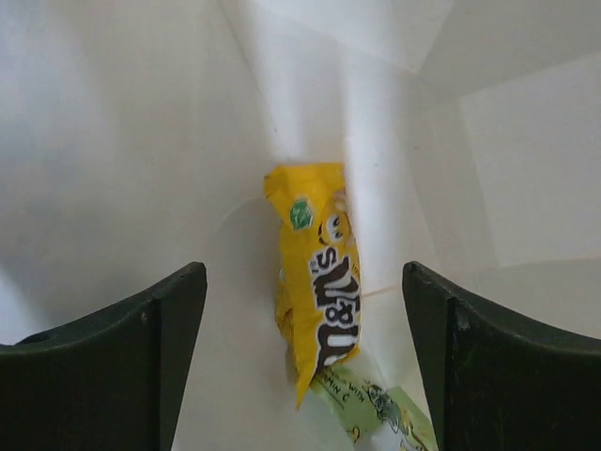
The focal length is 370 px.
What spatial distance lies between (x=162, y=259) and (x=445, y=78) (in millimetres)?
242

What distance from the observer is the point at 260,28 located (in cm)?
18.6

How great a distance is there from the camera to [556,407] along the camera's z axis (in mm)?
60

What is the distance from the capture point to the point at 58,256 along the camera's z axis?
0.141 meters

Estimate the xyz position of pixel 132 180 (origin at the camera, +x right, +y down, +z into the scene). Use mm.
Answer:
(-73, -21, 155)

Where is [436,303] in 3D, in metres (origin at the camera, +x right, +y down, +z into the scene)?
(0.039, 0.022, 0.112)

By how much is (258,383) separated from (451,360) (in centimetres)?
12.4

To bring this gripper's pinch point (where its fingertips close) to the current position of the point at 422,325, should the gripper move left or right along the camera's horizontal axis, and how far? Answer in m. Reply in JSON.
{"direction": "right", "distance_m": 0.041}

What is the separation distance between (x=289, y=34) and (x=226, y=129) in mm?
66

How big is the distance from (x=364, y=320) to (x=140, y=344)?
0.550 ft

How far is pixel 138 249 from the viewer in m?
0.157

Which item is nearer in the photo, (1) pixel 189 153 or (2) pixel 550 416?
(2) pixel 550 416

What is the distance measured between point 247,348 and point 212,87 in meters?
0.130

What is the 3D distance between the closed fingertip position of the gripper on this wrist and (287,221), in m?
0.027

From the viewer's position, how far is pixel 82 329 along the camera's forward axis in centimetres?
8.2

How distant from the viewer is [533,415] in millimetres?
66

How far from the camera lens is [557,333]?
7.8cm

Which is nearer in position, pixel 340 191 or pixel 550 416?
pixel 550 416

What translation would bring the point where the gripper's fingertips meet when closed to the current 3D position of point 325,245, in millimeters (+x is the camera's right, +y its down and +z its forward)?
(10, -9, 26)

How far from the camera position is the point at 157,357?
10.2 centimetres

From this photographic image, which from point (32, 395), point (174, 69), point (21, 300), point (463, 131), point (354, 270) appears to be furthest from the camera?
point (463, 131)

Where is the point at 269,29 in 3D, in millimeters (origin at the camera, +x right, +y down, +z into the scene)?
(-19, -104, 189)

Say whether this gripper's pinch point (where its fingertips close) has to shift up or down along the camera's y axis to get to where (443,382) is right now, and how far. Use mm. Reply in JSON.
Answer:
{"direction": "down", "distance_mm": 29}

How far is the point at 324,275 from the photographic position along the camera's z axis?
7.06 inches

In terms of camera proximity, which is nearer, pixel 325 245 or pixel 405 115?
pixel 325 245

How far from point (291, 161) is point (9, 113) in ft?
0.395

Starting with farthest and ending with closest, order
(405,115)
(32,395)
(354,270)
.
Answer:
(405,115), (354,270), (32,395)
